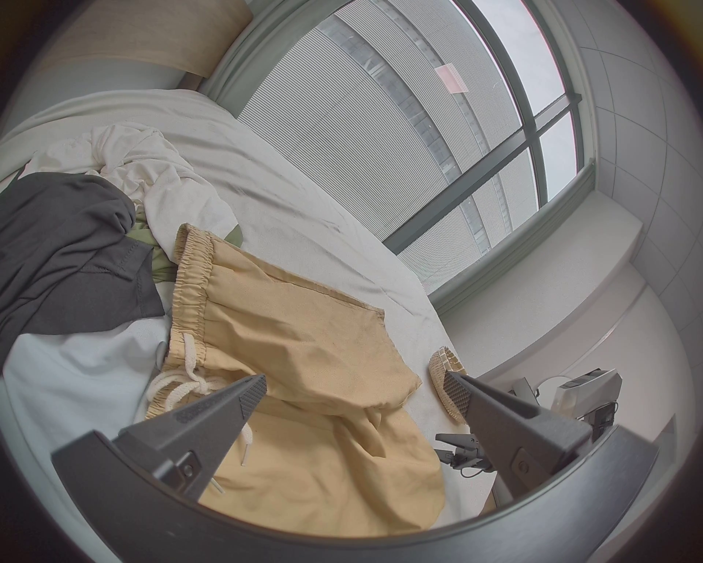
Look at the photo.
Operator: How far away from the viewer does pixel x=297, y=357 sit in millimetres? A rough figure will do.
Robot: 157
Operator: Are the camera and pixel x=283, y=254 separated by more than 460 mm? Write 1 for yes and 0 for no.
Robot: 0
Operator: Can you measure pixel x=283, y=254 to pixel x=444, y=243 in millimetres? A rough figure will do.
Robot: 1484
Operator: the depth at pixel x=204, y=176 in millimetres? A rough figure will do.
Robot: 285
